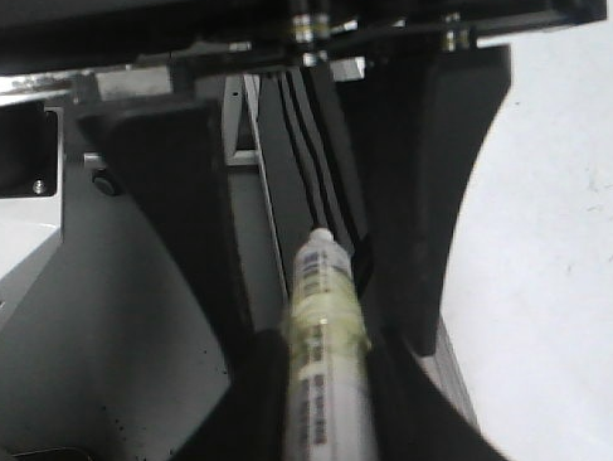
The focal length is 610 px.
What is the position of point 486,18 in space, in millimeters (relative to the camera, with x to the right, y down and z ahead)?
(42, -49, 140)

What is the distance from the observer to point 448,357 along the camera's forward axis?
0.328m

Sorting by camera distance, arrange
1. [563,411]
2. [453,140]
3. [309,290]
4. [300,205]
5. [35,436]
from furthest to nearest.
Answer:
[35,436]
[300,205]
[563,411]
[453,140]
[309,290]

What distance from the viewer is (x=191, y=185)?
0.120 metres

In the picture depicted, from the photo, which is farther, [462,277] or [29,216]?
[29,216]

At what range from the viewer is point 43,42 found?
0.111 m

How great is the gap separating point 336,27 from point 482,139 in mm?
43

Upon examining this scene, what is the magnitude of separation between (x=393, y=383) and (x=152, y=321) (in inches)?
49.98

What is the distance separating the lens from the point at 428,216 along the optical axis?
0.149m

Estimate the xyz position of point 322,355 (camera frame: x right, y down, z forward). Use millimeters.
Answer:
(3, 20, 101)

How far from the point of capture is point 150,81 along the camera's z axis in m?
0.117

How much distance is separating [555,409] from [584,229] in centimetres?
9.1

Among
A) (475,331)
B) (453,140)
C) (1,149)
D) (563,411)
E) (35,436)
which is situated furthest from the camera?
(35,436)

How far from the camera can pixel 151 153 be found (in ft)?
0.386

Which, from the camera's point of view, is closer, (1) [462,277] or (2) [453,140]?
(2) [453,140]

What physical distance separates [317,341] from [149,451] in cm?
118.8

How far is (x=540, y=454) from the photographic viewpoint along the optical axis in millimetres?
288

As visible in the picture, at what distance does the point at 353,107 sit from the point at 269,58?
0.138ft

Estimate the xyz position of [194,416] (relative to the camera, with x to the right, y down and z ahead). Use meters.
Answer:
(-0.211, 0.351, 1.195)

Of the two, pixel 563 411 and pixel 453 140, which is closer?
pixel 453 140

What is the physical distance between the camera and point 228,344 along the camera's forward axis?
128 mm

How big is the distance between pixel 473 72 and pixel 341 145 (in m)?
0.402

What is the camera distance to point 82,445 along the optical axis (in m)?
1.227
